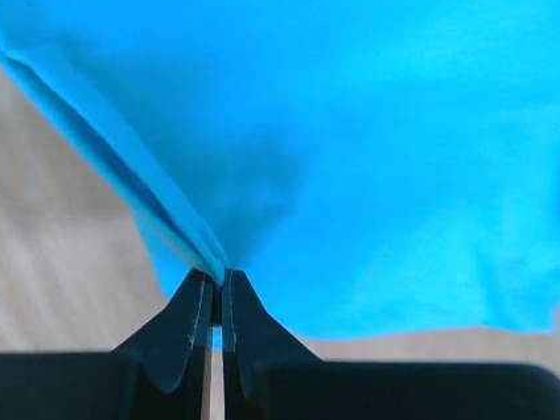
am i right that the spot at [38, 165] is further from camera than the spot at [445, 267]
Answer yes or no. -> no
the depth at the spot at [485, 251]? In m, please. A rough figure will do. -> about 0.26 metres
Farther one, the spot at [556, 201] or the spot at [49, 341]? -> the spot at [556, 201]
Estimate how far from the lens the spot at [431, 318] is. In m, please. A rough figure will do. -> about 0.27 metres
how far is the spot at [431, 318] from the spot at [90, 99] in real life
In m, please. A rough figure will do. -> about 0.19 metres
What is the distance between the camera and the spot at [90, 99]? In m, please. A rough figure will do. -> about 0.16 metres
